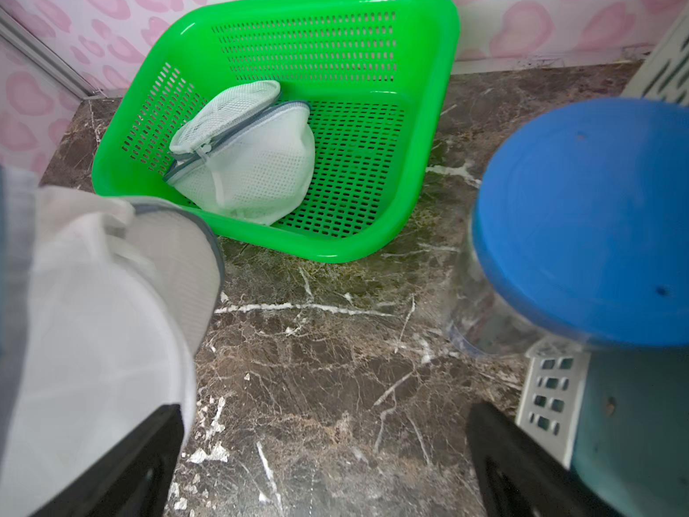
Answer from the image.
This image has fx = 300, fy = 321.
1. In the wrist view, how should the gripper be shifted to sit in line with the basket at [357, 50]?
Right 3.9 centimetres, up 13.0 centimetres.
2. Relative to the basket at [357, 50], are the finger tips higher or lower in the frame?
Lower.
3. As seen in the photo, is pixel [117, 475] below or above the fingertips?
Below.
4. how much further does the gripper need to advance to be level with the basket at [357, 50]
33.9 centimetres.
